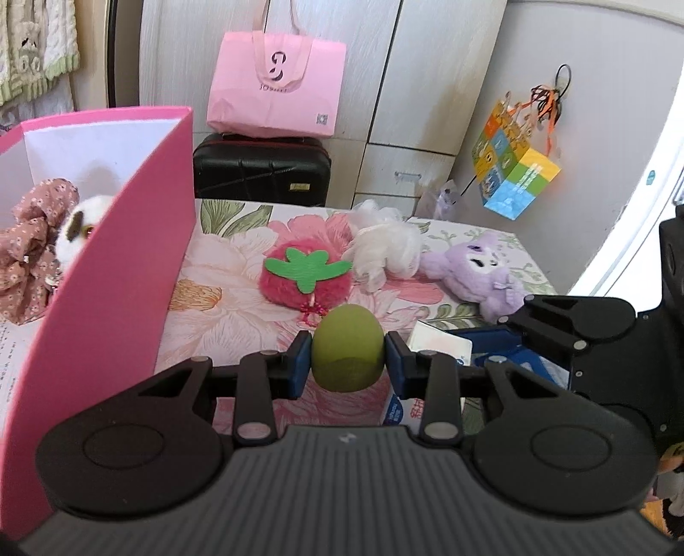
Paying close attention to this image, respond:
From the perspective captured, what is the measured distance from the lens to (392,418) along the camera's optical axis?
0.476 feet

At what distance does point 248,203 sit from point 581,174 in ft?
2.209

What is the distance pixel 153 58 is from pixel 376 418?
3.084ft

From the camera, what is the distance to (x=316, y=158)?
0.752 m

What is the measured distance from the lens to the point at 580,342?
12.8cm

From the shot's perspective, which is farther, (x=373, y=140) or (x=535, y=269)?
(x=373, y=140)

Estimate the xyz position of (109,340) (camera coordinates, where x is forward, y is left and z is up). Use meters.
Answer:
(0.106, 0.101, -0.033)

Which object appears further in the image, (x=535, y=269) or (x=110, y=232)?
(x=535, y=269)

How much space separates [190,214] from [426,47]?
0.860 m

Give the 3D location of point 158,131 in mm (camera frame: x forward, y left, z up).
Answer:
(209, 150, 105)

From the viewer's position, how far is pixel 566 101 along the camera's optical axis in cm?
55.9

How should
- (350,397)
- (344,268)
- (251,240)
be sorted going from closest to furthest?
(350,397) → (344,268) → (251,240)

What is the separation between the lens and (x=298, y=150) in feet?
2.447

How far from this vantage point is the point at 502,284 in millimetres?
246

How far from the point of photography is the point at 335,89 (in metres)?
0.690

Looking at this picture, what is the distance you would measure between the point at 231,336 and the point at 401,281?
0.151 metres

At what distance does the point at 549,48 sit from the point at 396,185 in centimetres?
70.2

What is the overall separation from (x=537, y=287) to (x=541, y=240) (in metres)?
0.443

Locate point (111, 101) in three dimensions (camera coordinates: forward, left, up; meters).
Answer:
(0.485, 0.508, 0.351)

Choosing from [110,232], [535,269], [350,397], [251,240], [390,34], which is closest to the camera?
[110,232]

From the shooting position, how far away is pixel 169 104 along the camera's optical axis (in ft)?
2.341

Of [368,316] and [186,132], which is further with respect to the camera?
[186,132]

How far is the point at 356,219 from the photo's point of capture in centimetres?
26.8
